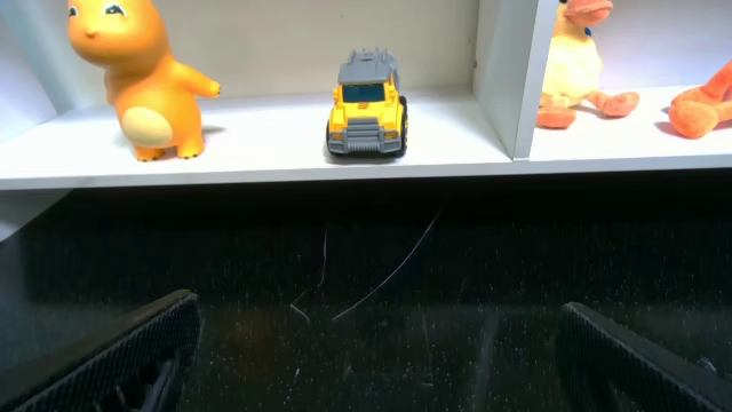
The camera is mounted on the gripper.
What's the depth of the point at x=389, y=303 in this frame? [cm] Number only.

30

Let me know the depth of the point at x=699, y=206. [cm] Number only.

37

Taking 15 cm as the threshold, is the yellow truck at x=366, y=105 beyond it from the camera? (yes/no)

yes

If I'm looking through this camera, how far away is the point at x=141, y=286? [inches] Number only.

13

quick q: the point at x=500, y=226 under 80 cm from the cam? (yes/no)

yes

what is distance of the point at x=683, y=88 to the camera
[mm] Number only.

387

